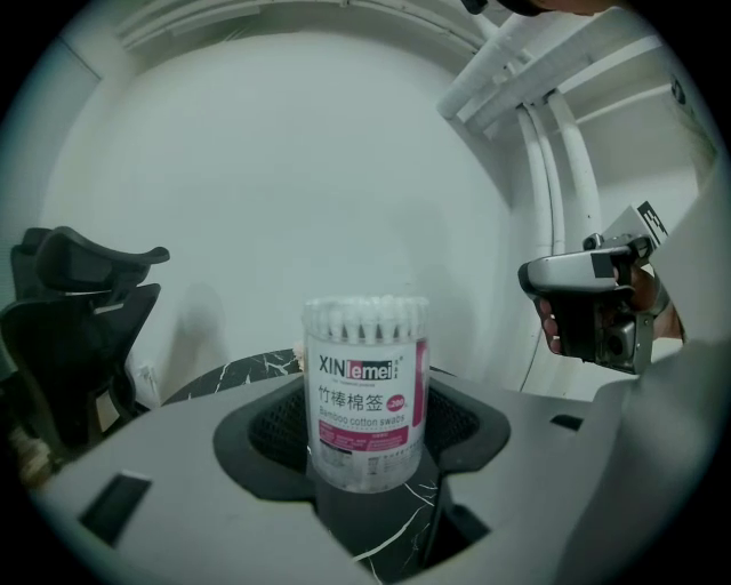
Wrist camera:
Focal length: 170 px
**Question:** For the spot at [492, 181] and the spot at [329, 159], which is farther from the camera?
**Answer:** The spot at [492, 181] is deeper.

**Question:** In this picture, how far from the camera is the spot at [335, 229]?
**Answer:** The depth is 25.0 inches.

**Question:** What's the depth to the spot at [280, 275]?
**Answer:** The depth is 23.9 inches.

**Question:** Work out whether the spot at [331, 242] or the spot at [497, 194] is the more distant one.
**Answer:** The spot at [497, 194] lies farther out.

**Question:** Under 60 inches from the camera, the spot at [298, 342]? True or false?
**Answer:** true

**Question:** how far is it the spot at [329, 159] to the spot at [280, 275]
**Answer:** Straight line: 20.4 inches.

